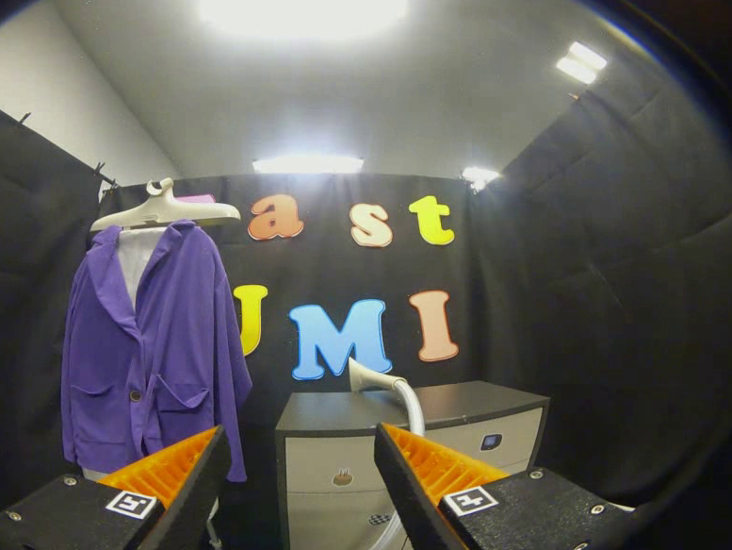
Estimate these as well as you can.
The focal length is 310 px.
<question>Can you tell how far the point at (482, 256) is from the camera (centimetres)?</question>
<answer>about 121.5cm</answer>
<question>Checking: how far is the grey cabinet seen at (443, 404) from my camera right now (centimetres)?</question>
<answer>about 56.2cm</answer>
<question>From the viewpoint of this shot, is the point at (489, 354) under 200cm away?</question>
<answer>yep</answer>
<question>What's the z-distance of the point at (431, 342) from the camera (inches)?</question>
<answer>about 43.0in</answer>
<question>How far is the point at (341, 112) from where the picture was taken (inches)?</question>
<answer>about 102.5in</answer>
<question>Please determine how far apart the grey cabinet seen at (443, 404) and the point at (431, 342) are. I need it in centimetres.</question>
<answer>about 53.6cm</answer>
